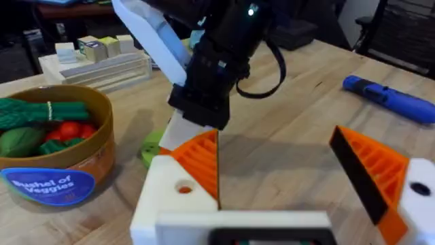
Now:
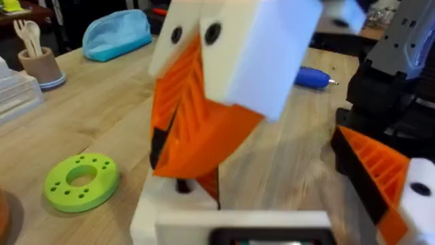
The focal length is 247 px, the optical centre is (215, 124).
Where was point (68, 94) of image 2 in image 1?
hidden
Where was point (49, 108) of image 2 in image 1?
[155, 84]
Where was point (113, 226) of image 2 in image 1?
hidden
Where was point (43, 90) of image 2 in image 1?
[153, 68]
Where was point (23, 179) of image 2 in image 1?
[127, 136]
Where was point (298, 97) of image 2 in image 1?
[394, 128]
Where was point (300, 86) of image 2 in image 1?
[400, 116]
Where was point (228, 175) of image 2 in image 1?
[299, 184]
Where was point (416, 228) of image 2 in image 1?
on the gripper
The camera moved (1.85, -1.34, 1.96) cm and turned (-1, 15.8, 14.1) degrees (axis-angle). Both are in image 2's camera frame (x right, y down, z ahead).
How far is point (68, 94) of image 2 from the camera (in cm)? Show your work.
Match in image 1: hidden, so can't triangulate
Depth by eye ~ 50.9 cm
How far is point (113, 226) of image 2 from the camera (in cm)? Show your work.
Match in image 1: hidden, so can't triangulate
Depth by eye ~ 29.4 cm
